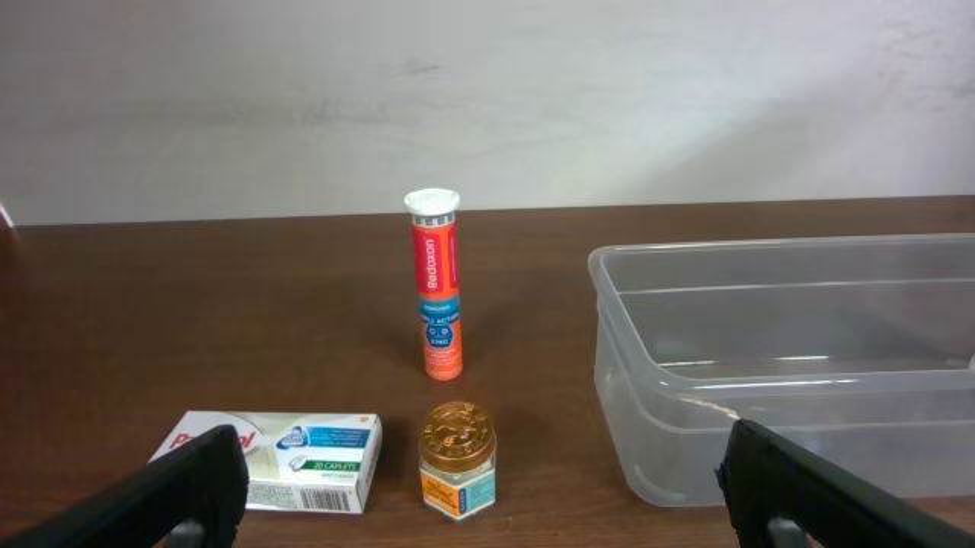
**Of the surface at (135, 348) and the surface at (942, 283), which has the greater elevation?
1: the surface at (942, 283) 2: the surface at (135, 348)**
1: the surface at (942, 283)

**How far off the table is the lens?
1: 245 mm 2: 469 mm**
1: 245 mm

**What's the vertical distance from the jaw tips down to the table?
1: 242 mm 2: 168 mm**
2: 168 mm

